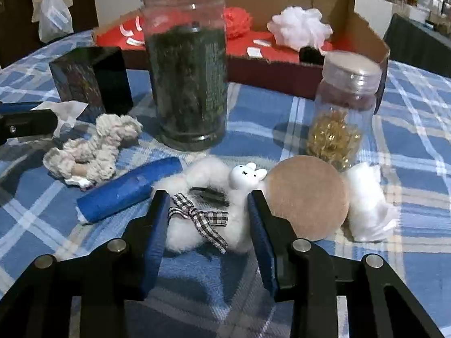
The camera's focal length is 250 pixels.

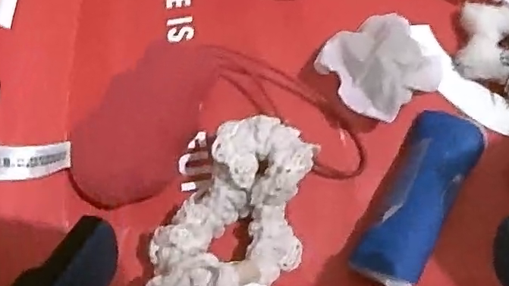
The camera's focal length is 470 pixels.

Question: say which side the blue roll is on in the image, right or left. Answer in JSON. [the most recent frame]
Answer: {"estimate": "right"}

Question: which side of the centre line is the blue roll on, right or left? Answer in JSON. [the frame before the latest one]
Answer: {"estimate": "left"}

